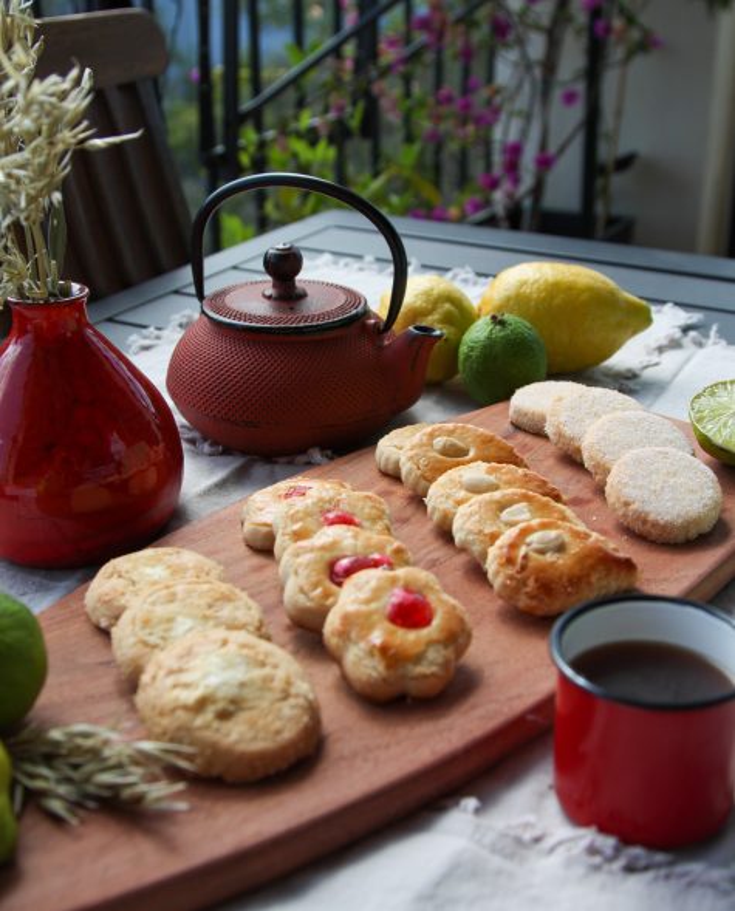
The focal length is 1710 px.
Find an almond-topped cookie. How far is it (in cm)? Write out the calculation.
Pixel: (556, 566)
Endpoints: (488, 565), (636, 569)
Apparent span = √((636 − 488)² + (569 − 565)²) = 148 px
Real span ≈ 6.9 cm
Distance from the camera = focal length × real span ÷ apparent span = 1710 × 6.9 ÷ 148 = 79.7 cm
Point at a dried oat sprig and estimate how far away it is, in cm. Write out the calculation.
Pixel: (93, 771)
Endpoints: (13, 764), (191, 771)
Apparent span = √((191 − 13)² + (771 − 764)²) = 178 px
Real span ≈ 7.2 cm
Distance from the camera = focal length × real span ÷ apparent span = 1710 × 7.2 ÷ 178 = 69.2 cm
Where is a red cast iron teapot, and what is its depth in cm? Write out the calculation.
Pixel: (294, 347)
Endpoints: (170, 393), (399, 307)
Apparent span = √((399 − 170)² + (393 − 307)²) = 245 px
Real span ≈ 14.0 cm
Distance from the camera = focal length × real span ÷ apparent span = 1710 × 14.0 ÷ 245 = 97.7 cm
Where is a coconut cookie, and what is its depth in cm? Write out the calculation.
Pixel: (229, 704)
Endpoints: (144, 670), (319, 736)
Apparent span = √((319 − 144)² + (736 − 670)²) = 187 px
Real span ≈ 7.7 cm
Distance from the camera = focal length × real span ÷ apparent span = 1710 × 7.7 ÷ 187 = 70.4 cm
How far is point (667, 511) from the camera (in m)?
0.87
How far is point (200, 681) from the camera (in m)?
0.71
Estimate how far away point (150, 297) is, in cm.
126.4
